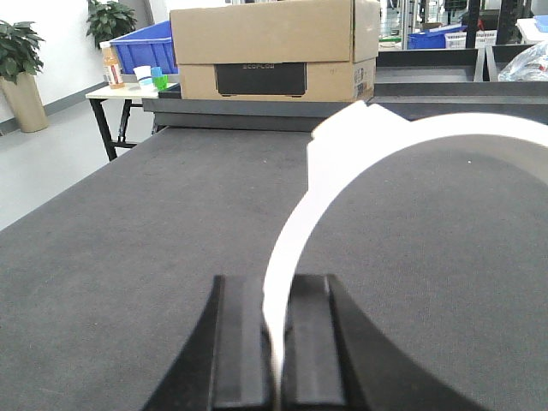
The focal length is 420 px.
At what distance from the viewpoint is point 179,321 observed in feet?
1.728

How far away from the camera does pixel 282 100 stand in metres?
1.053

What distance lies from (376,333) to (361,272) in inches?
19.59

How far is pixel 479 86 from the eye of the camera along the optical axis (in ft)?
3.457

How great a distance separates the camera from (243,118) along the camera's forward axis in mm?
1106

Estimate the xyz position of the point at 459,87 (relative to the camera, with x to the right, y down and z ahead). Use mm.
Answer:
(462, -261, 1068)

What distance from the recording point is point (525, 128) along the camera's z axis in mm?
108

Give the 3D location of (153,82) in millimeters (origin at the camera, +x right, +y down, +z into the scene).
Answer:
(-519, -471, 1829)

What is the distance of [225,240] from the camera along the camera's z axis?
676mm

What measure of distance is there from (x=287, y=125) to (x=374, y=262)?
55.8 centimetres

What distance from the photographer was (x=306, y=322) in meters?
0.092

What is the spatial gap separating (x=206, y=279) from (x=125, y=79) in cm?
166.8

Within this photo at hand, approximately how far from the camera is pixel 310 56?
983mm

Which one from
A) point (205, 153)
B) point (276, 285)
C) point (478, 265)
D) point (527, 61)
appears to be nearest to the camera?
point (276, 285)

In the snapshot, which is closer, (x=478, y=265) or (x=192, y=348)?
(x=192, y=348)

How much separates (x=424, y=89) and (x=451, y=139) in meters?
1.081

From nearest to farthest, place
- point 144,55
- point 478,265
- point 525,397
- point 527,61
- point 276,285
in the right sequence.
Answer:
point 276,285, point 525,397, point 478,265, point 527,61, point 144,55

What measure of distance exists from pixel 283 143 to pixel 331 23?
28.4 cm

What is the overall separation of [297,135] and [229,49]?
273 millimetres

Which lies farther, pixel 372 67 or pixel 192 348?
pixel 372 67

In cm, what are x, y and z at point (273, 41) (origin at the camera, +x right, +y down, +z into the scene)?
(-0.2, -35.4, 100.0)

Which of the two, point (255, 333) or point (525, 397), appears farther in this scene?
point (525, 397)

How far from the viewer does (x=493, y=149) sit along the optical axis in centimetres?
11.8
